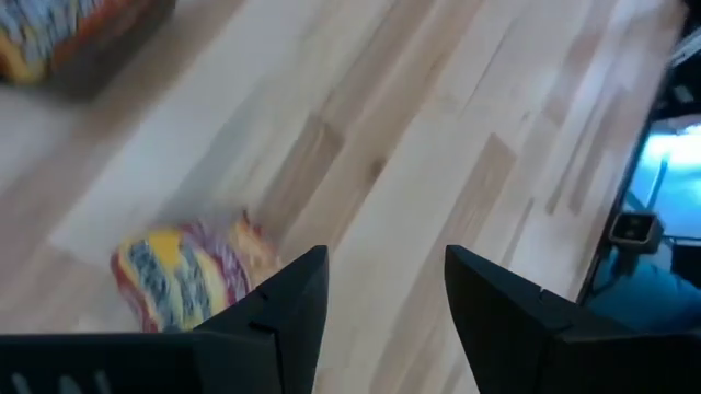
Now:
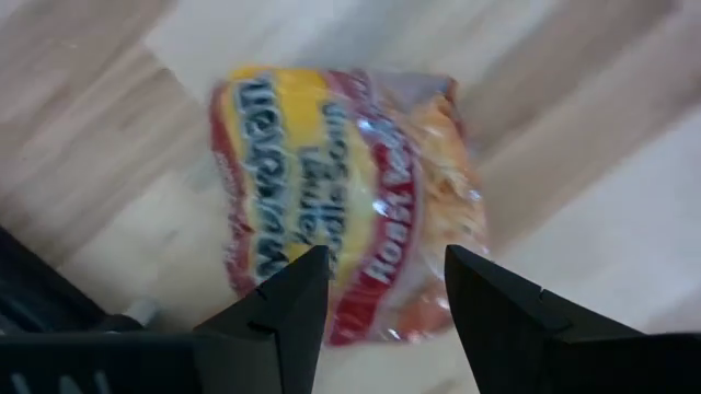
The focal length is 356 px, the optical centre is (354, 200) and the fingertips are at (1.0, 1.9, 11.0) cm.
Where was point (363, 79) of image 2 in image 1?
[197, 223]
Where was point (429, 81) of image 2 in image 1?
[233, 213]
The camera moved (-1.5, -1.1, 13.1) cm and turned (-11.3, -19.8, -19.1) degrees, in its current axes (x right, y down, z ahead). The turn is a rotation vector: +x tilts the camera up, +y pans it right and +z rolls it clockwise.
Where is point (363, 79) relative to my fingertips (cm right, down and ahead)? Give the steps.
Same point in image 1: (197, 223)
Lens distortion: small
Without the rotation = (197, 223) rotated by (11.3, 19.8, 19.1) degrees = (338, 124)
Parallax in y = 124 - 79 = 45 px
Pixels from centre = 124 - 200 = -76 px
Depth = (focal length * move down - pixels from centre * move ahead) / parallax = (356 * (-1.1) - (-76) * 13.1) / 45 = (-391.6 - (-995.6)) / 45 = 604 / 45 = 13.4 cm
Right of the camera = (x - centre x) * depth / focal length = (363 - 354) * 13.4 / 356 = 0.3 cm
Down from the camera = (y - centre y) * depth / focal length = (79 - 200) * 13.4 / 356 = -4.6 cm
From the fingertips = (right, down, depth) - fingertips = (0.3, -4.6, 13.4) - (1.0, 1.9, 11.0) = (-0.7, -6.5, 2.4) cm
If I closed now, would that point be between the fingertips? no
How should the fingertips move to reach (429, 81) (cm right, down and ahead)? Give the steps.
Same point in image 1: (233, 213)
Lens distortion: small
Without the rotation = (233, 213) rotated by (11.3, 19.8, 19.1) degrees = (371, 125)
Parallax in x = 371 - 429 = -58 px
Pixels from centre = 371 - 354 = 17 px
Depth = (focal length * move right - pixels from centre * move ahead) / parallax = (356 * (-1.5) - 17 * 13.1) / (-58) = (-534 - 222.7) / (-58) = -756.7 / (-58) = 13.0 cm
Right of the camera = (x - centre x) * depth / focal length = (429 - 354) * 13.0 / 356 = 2.7 cm
Down from the camera = (y - centre y) * depth / focal length = (81 - 200) * 13.0 / 356 = -4.3 cm
From the fingertips = (right, down, depth) - fingertips = (2.7, -4.3, 13.0) - (1.0, 1.9, 11.0) = (1.7, -6.2, 2.0) cm
If I closed now, would that point be between the fingertips? no
